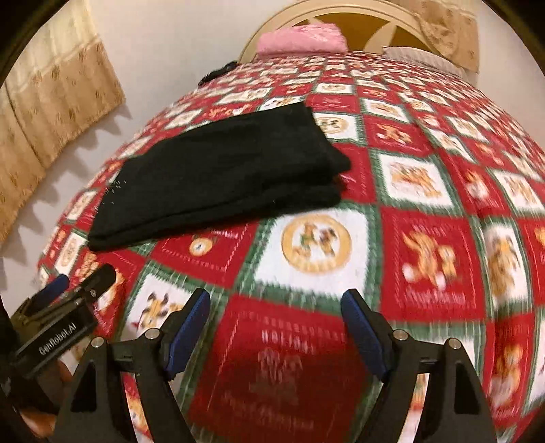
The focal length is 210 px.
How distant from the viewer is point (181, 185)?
178 mm

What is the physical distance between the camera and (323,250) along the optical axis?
0.144 meters

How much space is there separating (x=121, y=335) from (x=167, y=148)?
217mm

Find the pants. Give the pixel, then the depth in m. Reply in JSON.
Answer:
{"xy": [221, 170], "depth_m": 0.176}

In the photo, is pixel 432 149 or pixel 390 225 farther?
pixel 432 149

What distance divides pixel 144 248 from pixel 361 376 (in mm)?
205

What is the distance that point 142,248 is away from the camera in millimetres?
177

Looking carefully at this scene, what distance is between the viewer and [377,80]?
1.355 ft

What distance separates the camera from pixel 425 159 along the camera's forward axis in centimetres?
19.0

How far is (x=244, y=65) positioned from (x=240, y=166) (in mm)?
1292

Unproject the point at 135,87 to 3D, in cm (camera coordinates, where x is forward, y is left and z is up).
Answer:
(98.3, 101.3, 107.6)

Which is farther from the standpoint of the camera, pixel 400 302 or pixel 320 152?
pixel 320 152

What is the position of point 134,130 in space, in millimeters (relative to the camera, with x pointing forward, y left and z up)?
(1126, 1014, 752)

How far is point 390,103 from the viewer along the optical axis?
29.3 cm

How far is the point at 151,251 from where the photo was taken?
6.78 inches

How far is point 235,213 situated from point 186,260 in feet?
0.181

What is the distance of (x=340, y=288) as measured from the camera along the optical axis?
0.410 ft

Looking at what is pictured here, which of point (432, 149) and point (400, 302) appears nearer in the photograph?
point (400, 302)
